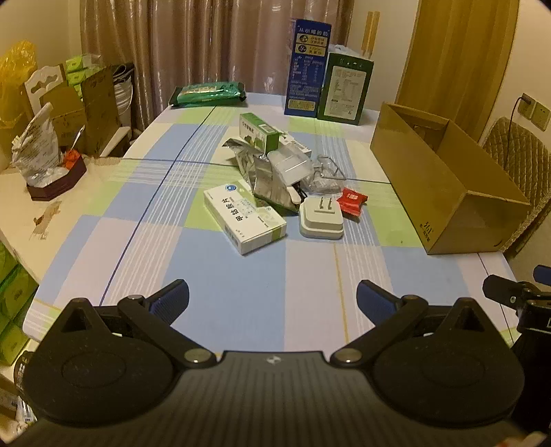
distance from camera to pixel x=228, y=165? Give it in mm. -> The camera is 481 mm from pixel x=228, y=165.
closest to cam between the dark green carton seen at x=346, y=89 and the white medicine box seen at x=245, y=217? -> The white medicine box is in front.
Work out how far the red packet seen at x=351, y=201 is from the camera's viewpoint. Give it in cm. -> Roughly 40.6 cm.
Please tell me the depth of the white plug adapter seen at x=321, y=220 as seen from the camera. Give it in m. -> Roughly 0.356 m from the viewpoint.
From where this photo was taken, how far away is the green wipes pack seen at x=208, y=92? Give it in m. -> The depth is 0.657 m.
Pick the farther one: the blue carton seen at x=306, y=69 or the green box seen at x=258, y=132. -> The blue carton is farther.
